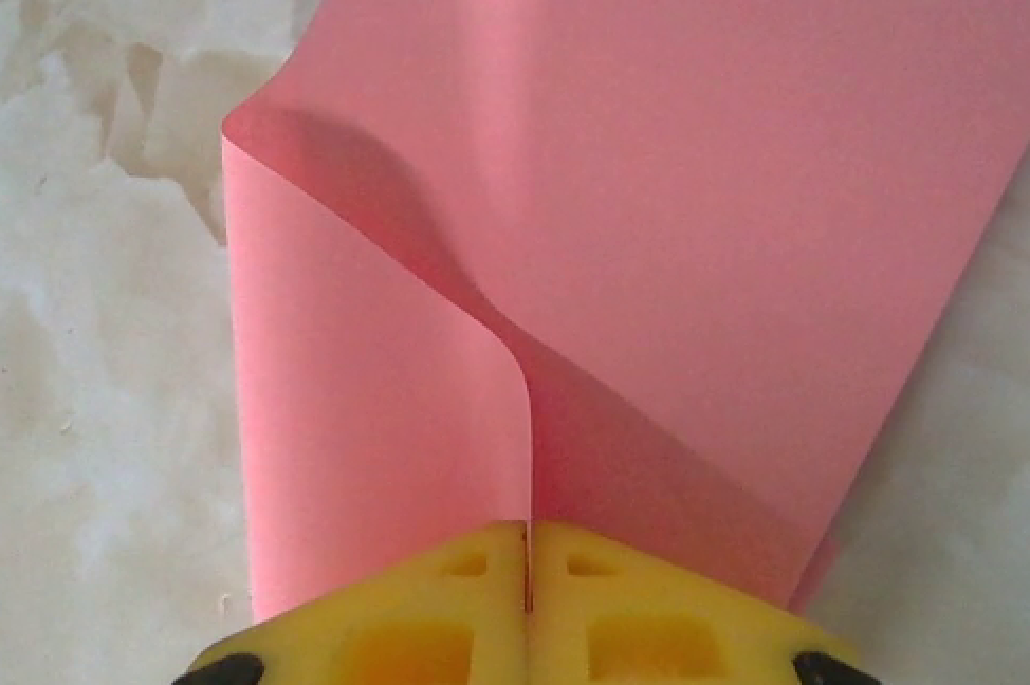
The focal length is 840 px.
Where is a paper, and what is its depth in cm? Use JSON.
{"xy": [730, 119], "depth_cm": 9.5}
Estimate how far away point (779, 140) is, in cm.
9.2
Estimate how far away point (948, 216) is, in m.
0.085
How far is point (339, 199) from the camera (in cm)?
11.7
